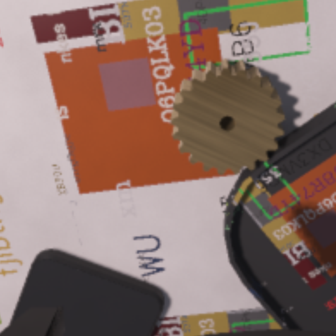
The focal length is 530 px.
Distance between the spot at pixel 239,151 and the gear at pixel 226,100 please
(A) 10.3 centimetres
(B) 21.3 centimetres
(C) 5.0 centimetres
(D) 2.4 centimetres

D

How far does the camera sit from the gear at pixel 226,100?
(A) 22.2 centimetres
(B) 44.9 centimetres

A

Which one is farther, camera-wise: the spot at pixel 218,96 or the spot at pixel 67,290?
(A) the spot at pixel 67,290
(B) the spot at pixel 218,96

A

